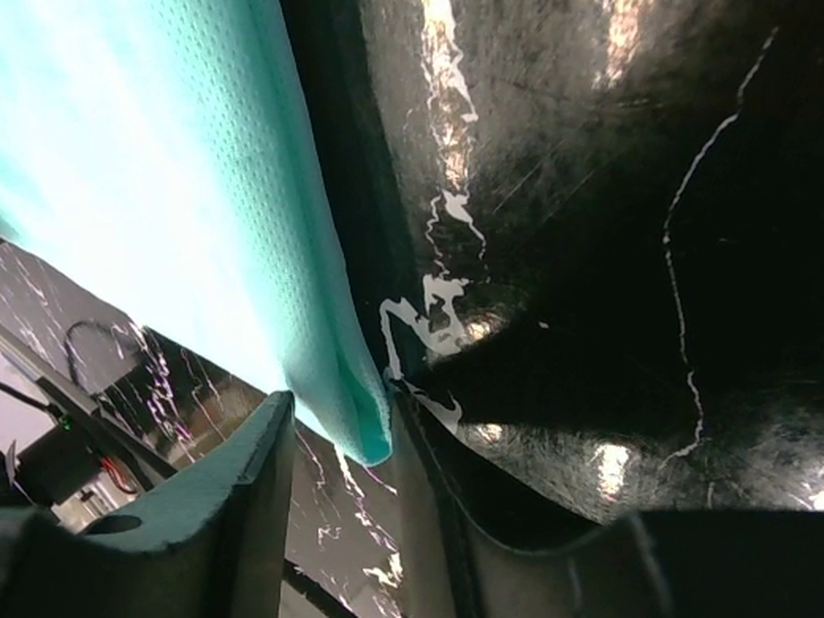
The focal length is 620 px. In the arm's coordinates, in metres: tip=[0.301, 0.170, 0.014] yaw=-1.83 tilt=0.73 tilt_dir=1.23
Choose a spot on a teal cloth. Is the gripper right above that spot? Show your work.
Teal cloth: pixel (102, 87)
Spot straight below the gripper: (342, 404)
Error right in the picture ≈ -0.057 m
Error up in the picture ≈ 0.063 m
Picture right, in the arm's axes = (cos(yaw), sin(yaw)) = (cos(-1.83), sin(-1.83)) = (-0.256, -0.967)
Picture up, in the arm's axes = (-sin(yaw), cos(yaw)) = (0.967, -0.256)
Move = error right × picture right + error up × picture up = -0.057 × (-0.256, -0.967) + 0.063 × (0.967, -0.256) = (0.076, 0.039) m
New position = tip + move = (0.301, 0.170) + (0.076, 0.039) = (0.377, 0.209) m
Length of the move = √(0.076² + 0.039²) = 0.085 m
Lined up (within 0.02 m)? 0.085 ≥ 0.02, so no
